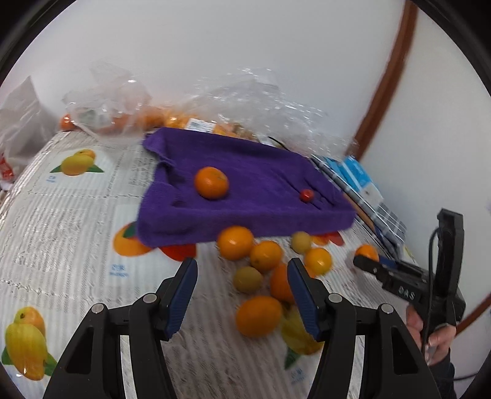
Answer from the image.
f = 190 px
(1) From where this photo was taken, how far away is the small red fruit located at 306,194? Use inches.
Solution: It's about 12.2in away.
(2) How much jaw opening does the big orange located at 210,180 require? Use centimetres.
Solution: It's about 4.1cm across.
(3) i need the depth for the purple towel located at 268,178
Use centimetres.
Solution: About 33.7cm from the camera.
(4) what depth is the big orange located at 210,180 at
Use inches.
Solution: Roughly 8.4in.
